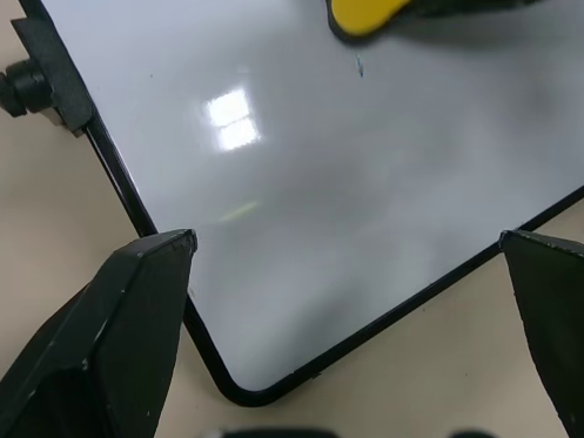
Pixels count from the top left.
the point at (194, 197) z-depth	138 mm
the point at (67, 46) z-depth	130 mm
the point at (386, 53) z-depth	157 mm
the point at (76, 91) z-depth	128 mm
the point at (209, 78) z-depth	140 mm
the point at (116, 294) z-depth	69 mm
